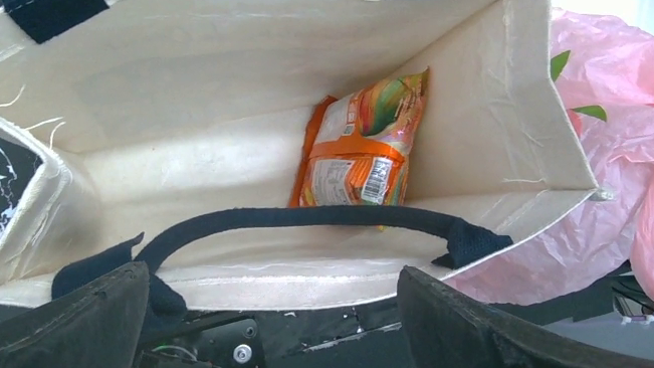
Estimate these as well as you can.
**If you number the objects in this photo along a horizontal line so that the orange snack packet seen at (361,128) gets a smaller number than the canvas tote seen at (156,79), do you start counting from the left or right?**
right

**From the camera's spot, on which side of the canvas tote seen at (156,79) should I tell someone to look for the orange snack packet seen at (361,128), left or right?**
right

